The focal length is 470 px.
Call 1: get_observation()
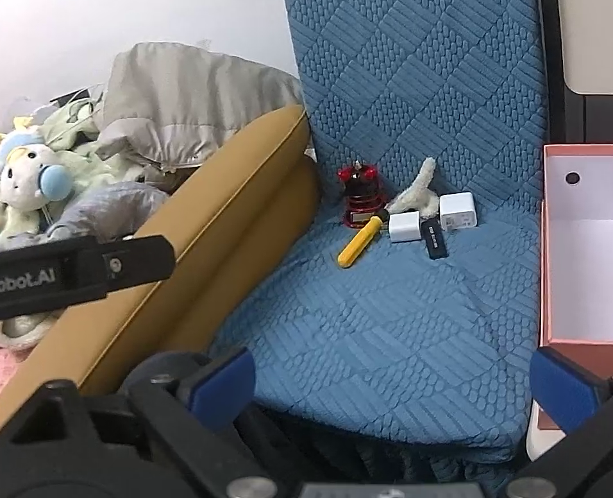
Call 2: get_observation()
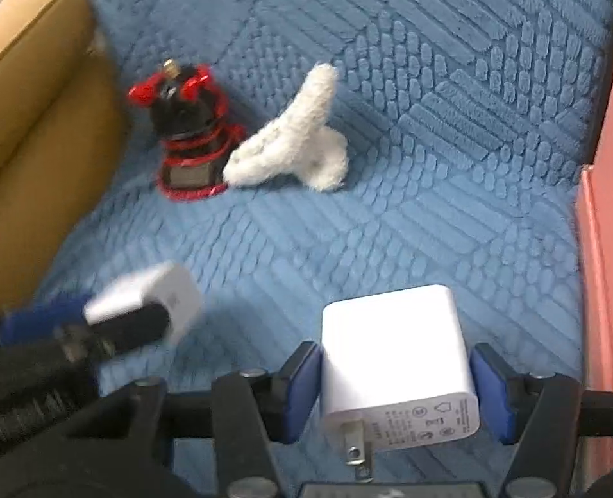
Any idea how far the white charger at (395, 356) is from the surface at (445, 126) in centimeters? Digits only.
20.9
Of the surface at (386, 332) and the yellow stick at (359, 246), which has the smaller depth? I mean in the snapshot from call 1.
surface at (386, 332)
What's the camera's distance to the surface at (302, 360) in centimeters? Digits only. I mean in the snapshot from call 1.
51.6
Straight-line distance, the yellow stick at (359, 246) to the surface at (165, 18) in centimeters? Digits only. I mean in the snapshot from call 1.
82.7
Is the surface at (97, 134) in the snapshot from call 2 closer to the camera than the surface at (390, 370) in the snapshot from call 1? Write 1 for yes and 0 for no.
1
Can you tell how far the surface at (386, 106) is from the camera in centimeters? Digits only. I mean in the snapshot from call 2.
29.7
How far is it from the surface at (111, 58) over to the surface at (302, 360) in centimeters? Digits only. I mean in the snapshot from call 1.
111.8
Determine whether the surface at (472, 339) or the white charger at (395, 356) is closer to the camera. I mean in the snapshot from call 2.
white charger at (395, 356)
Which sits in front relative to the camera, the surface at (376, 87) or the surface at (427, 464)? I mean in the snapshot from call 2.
surface at (427, 464)
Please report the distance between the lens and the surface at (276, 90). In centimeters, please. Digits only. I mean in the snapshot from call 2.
31.8
